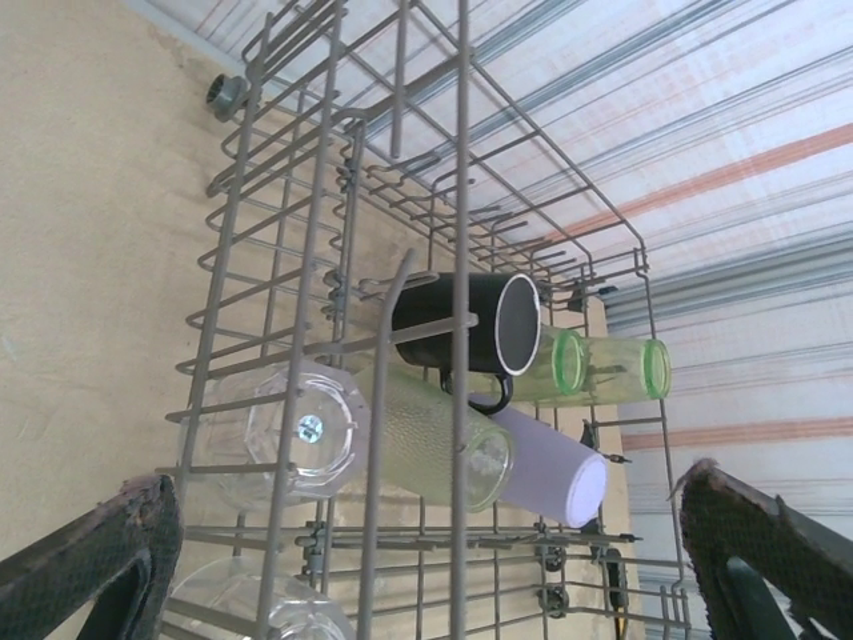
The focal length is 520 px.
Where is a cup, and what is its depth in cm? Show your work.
Pixel: (557, 476)
Endpoints: (523, 507), (559, 432)
Size in pixels = √((559 − 523)² + (507 − 432)²) = 83 px
Physical size ≈ 6.6 cm
Distance from the camera = focal length × physical size / size in pixels = 520 × 6.6 / 83 = 41.3 cm
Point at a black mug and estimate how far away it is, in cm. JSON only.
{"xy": [501, 299], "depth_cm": 37.9}
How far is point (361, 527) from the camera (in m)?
0.42
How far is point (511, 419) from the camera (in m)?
0.44
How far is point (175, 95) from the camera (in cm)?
38.0
